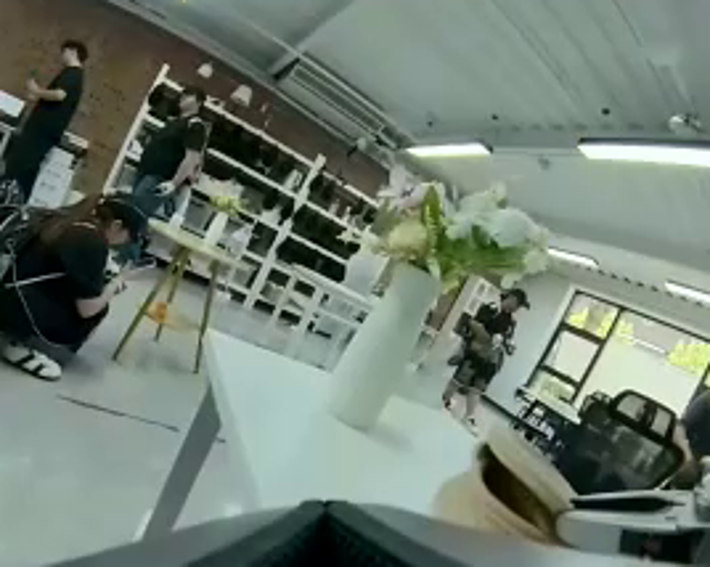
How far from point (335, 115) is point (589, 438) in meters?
4.265

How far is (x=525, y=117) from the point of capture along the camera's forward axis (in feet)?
10.930

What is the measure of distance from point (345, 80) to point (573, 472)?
13.817 ft

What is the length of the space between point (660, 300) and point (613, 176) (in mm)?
2028

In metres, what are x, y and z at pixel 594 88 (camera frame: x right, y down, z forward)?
(1.706, -1.378, 2.502)

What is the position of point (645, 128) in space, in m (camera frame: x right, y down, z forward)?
(2.142, -1.148, 2.551)

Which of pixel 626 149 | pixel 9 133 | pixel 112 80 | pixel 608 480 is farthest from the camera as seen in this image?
pixel 112 80

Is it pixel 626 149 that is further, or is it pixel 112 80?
pixel 112 80

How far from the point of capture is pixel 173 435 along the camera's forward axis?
1.508 metres

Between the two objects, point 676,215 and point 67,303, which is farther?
point 676,215

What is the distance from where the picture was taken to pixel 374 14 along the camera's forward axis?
9.504ft

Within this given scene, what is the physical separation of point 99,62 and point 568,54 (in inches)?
173.24

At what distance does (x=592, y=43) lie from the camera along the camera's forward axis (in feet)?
6.976

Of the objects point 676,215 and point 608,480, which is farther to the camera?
point 676,215

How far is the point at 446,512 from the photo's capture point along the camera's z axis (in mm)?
383

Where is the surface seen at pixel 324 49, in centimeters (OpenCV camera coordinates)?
(-27.2, -237.7, 372.8)

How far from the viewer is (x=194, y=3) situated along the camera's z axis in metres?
3.547

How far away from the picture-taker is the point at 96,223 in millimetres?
1412

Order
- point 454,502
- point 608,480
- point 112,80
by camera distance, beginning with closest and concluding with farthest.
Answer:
point 454,502 < point 608,480 < point 112,80

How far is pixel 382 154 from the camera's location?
16.414 ft

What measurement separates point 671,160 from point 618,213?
1.932 meters

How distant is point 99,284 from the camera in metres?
1.395

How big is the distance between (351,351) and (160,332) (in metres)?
2.257
